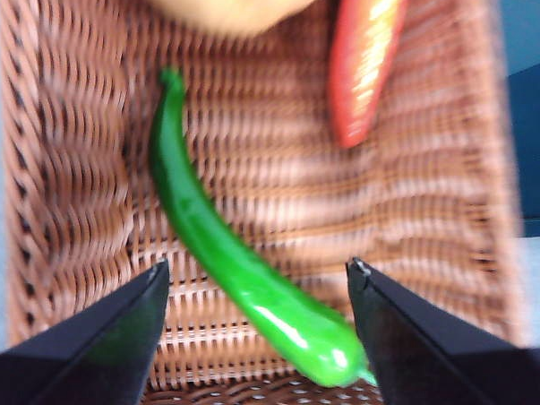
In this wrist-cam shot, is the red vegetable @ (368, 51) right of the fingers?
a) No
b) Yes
b) Yes

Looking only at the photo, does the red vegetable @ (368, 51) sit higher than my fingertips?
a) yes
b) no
a) yes

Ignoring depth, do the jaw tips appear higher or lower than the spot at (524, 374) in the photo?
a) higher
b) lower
a) higher

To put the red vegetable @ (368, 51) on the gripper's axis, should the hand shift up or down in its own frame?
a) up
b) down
a) up

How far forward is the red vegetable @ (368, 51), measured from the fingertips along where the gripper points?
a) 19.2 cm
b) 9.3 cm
b) 9.3 cm

